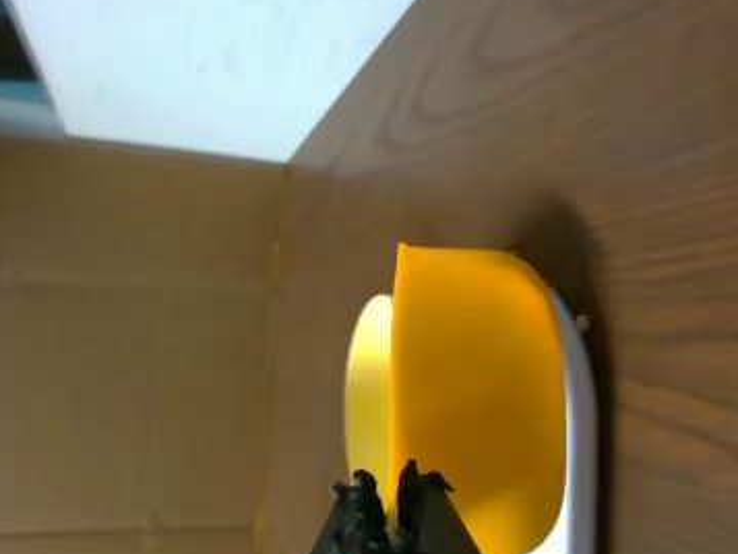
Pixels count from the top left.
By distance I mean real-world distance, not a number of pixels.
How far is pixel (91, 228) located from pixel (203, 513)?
48.0 centimetres.
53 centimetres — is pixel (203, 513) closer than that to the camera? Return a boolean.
False
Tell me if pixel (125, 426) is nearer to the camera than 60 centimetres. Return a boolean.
False
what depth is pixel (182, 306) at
107.2 centimetres.
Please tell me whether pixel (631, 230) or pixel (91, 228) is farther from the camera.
Pixel (91, 228).
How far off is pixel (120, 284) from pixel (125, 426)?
22.1 centimetres.
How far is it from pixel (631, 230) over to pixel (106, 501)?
95.5 centimetres.
